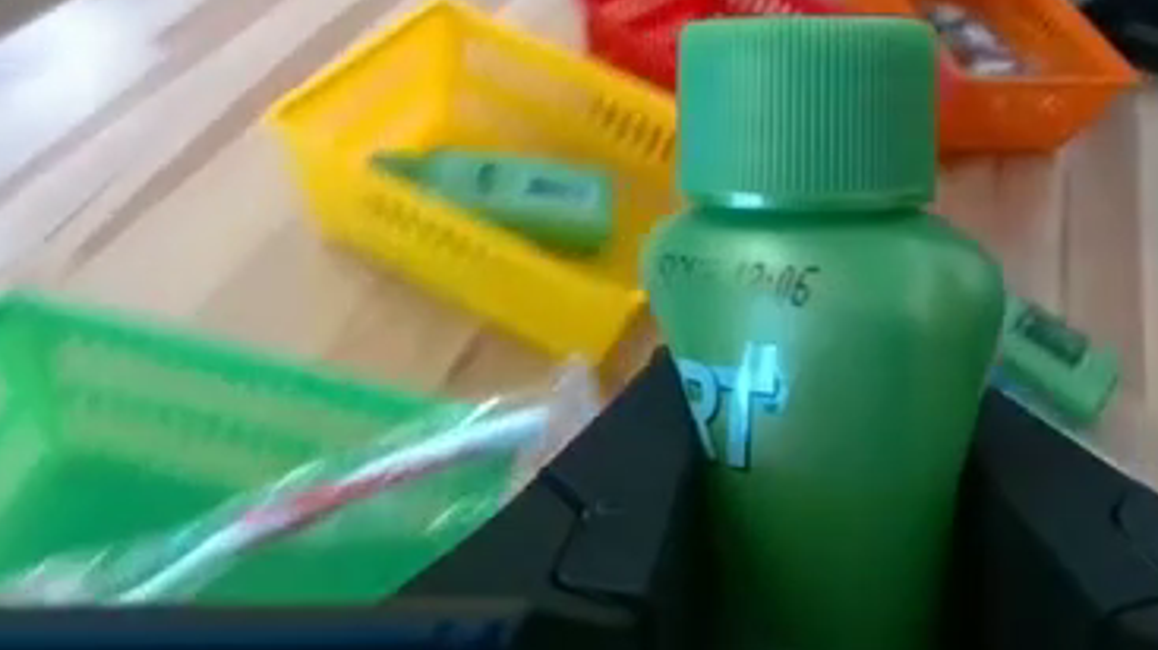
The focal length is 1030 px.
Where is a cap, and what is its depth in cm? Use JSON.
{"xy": [803, 108], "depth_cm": 7.7}
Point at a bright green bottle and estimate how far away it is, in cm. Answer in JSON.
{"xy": [812, 336], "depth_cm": 7.5}
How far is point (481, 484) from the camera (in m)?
0.280
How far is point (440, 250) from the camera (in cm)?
36.9
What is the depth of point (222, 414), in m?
0.295
